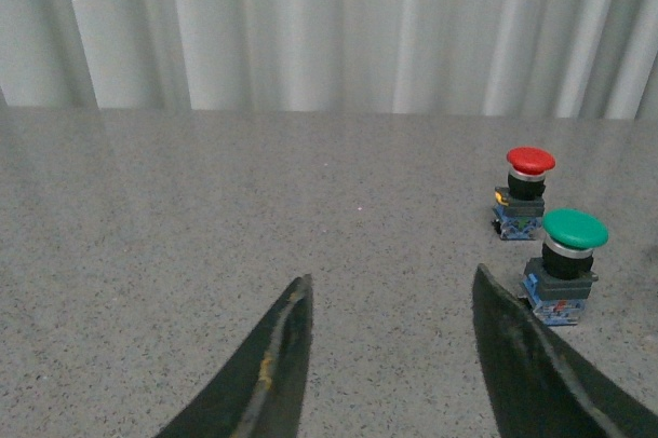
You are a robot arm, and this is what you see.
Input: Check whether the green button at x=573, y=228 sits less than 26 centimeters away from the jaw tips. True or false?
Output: True
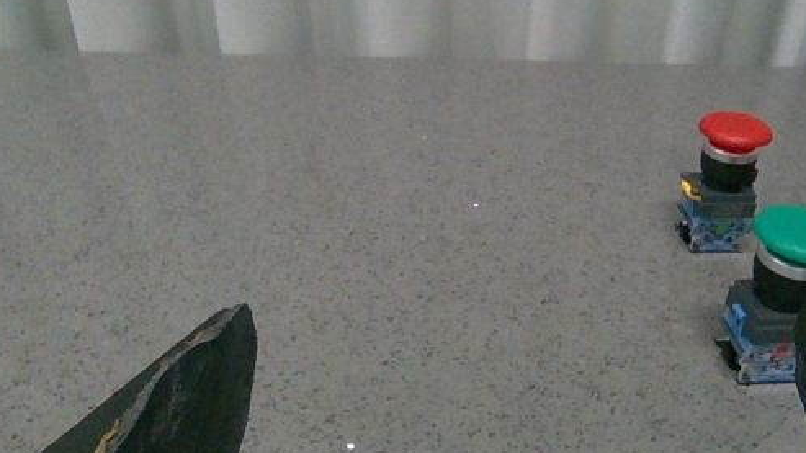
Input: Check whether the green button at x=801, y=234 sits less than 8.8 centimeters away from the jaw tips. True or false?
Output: False
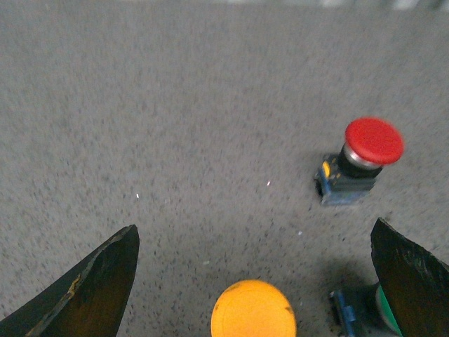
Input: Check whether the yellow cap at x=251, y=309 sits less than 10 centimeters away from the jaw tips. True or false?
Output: True
